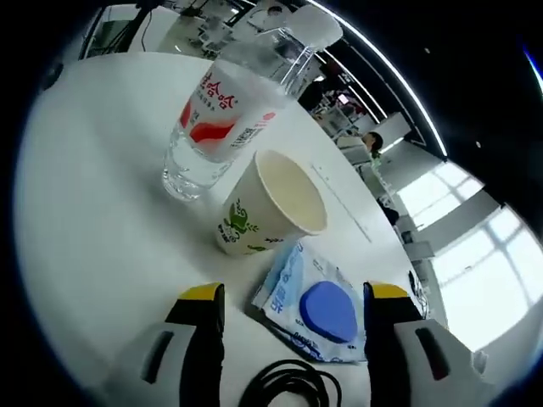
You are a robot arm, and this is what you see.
1. Width across the paper cup at (273, 203), please. Answer in cm. Just the number.
8.3
2. Which lies at a shorter distance from the camera: the round blue lid at (316, 307) or the red label at (216, 114)?
red label
